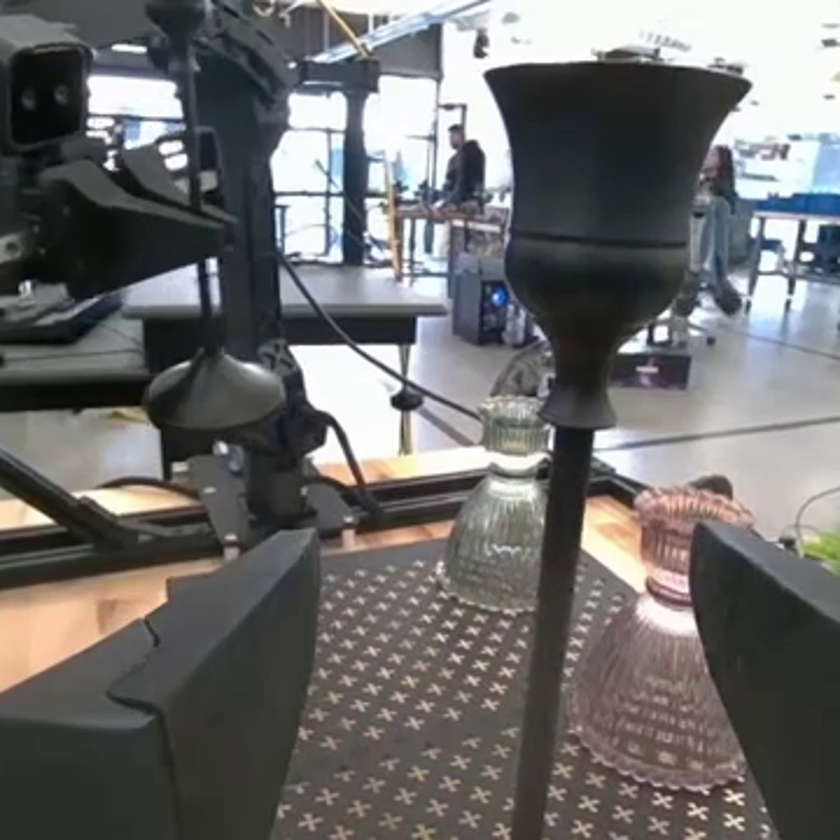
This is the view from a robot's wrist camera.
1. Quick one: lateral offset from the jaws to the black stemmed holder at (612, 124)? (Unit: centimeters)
1.0 centimeters to the right.
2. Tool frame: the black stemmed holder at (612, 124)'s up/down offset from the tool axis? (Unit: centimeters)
5.8 centimeters up.
